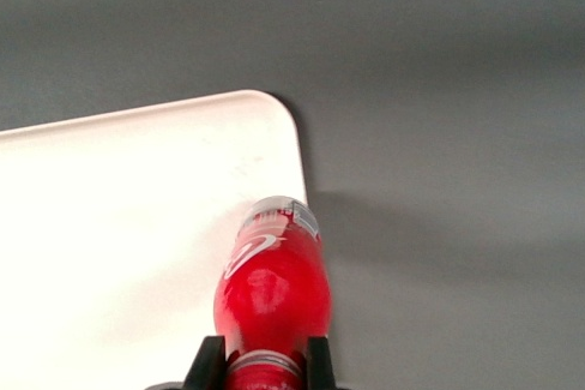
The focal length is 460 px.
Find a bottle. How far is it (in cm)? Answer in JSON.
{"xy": [270, 283], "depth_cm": 17.1}
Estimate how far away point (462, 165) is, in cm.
33.4
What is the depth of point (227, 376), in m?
0.13
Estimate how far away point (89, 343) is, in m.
0.40
